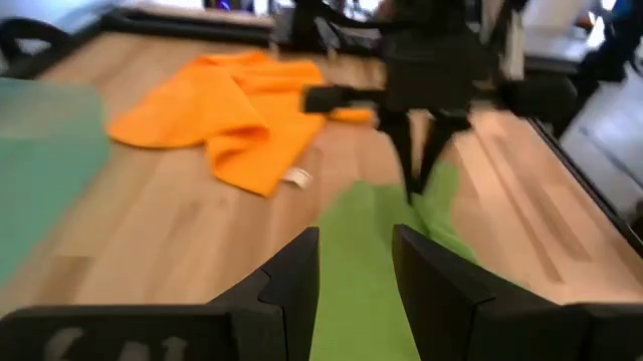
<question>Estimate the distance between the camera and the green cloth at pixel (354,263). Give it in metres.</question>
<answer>0.279 m, roughly.</answer>
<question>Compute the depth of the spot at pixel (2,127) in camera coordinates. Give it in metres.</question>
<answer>0.360 m or so.</answer>
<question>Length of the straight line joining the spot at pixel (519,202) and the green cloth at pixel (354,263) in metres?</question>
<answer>Straight line: 0.223 m.</answer>
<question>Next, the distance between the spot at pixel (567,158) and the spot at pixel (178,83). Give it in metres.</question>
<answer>My estimate is 0.546 m.</answer>
